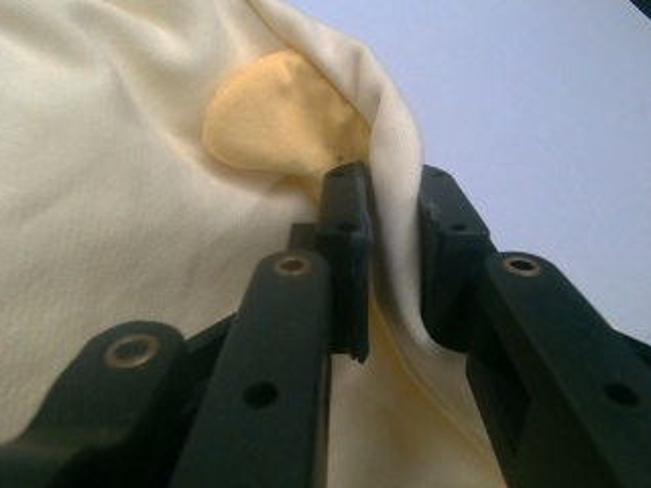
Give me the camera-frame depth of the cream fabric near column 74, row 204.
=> 118 mm
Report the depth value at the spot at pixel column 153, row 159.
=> 121 mm
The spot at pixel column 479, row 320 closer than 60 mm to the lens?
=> No
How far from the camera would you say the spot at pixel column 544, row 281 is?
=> 74 mm
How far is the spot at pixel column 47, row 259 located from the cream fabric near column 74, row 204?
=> 16 mm
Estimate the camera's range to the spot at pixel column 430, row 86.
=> 196 mm
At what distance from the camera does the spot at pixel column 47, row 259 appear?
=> 112 mm
